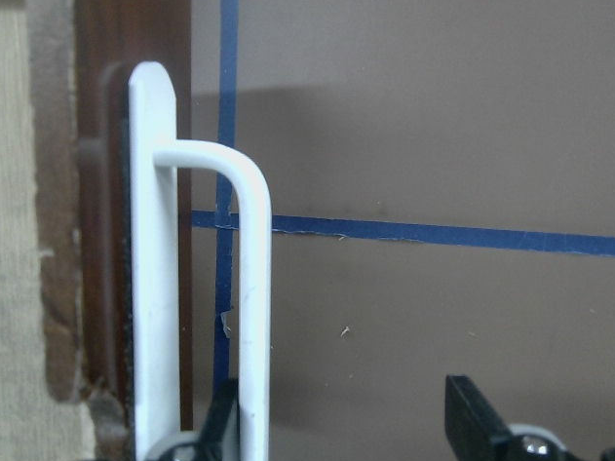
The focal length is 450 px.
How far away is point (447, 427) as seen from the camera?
0.500 feet

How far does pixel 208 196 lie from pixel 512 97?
173 mm

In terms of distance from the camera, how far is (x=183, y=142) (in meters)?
0.123

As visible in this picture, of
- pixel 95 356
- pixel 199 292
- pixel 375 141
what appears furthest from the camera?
pixel 199 292

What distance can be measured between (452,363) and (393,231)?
7.9cm

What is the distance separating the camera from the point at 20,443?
12.7 centimetres

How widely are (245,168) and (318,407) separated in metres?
0.188

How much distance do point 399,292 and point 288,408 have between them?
9.6 centimetres

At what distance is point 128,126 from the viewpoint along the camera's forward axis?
12.2 centimetres

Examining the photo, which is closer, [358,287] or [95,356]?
[95,356]

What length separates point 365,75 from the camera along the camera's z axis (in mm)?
242

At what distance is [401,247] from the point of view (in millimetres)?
247

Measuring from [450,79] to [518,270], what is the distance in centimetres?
10.6

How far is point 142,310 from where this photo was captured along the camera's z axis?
0.127m

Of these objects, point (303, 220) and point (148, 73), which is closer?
point (148, 73)

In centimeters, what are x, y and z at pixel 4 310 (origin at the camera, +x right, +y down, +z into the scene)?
(-7.6, 2.0, 11.3)

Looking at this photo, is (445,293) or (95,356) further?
(445,293)

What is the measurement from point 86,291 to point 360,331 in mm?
169

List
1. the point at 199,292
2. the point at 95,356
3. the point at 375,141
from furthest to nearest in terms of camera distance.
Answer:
the point at 199,292 > the point at 375,141 > the point at 95,356

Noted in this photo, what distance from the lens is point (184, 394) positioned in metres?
0.149

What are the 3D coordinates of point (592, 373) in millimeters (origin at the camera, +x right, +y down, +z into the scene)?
(149, 75, 234)

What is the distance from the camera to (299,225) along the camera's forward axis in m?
0.256

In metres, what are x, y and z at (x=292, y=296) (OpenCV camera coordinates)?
(-0.008, 0.038, 0.261)
